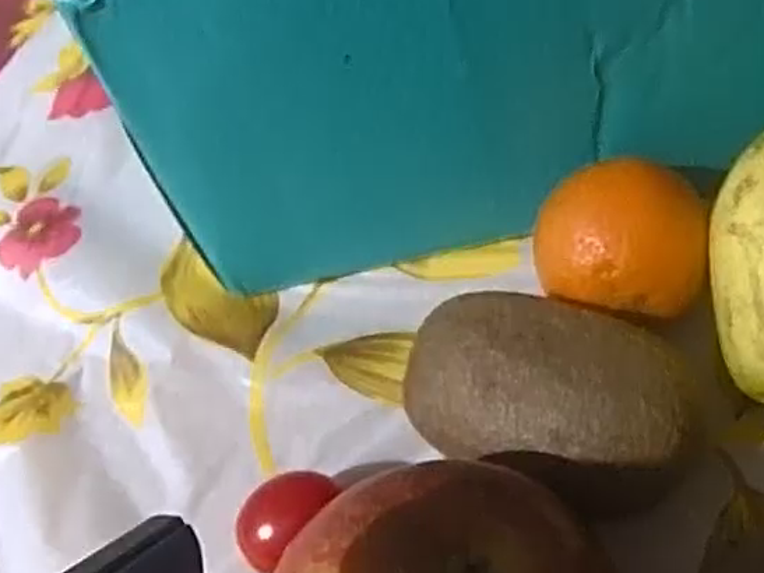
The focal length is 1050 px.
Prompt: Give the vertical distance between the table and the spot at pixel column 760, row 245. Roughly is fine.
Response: about 4 cm

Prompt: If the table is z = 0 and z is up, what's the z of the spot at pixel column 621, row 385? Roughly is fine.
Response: about 3 cm

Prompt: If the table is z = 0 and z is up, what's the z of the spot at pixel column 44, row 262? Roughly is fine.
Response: about 0 cm

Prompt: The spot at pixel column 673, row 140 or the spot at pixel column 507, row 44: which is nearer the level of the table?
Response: the spot at pixel column 673, row 140

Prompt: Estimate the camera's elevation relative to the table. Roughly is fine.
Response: about 22 cm

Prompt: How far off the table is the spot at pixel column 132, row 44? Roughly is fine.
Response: about 9 cm

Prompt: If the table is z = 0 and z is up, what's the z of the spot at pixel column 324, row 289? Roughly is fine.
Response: about 0 cm

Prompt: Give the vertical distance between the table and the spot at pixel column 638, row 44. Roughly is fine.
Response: about 6 cm

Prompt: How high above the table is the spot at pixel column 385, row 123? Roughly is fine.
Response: about 5 cm

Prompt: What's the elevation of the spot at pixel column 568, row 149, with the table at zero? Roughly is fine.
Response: about 3 cm

